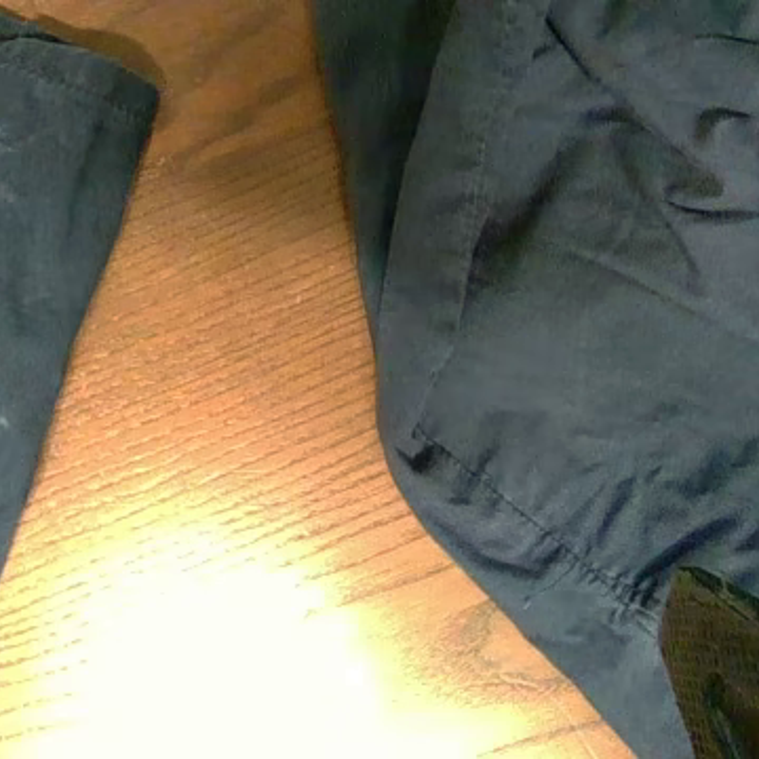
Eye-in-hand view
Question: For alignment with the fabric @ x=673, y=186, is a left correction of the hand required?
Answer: No

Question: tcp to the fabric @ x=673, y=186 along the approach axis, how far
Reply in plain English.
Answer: In the pointing direction, the distance still to close between the jaws and the fabric @ x=673, y=186 is 153 millimetres.

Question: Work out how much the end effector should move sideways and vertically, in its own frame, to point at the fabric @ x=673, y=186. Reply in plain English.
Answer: The sideways and vertical offset from the gripper's axis to the fabric @ x=673, y=186 is 113 millimetres right and 36 millimetres up.

